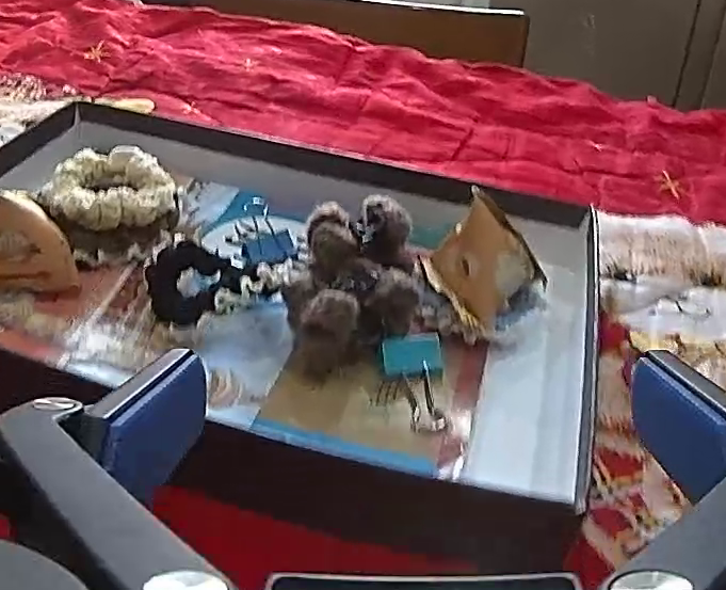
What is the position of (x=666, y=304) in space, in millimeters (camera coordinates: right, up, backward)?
(163, -8, -408)

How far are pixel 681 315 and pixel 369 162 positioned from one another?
0.191 metres

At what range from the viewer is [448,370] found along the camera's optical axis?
34.6cm

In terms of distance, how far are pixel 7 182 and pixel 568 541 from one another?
0.342 meters

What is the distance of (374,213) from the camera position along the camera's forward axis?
0.375 meters

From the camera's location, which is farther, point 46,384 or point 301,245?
point 301,245

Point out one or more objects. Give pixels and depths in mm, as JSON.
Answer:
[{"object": "brown pom-pom scrunchie", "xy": [353, 291], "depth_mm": 341}, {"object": "teal binder clip", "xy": [412, 357], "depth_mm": 342}]

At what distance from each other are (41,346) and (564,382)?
0.746ft

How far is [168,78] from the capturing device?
59.8 cm

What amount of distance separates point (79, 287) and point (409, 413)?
0.168 m

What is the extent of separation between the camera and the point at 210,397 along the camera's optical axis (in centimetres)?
32.1

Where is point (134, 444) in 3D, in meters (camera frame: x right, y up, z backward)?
(-0.031, -0.021, -0.105)

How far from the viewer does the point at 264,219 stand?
0.433 m

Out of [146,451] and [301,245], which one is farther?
[301,245]

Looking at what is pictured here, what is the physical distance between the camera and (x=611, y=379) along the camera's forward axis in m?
0.353

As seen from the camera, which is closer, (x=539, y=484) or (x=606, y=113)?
(x=539, y=484)

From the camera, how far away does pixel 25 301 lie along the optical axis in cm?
35.4

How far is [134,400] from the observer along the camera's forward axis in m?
0.108
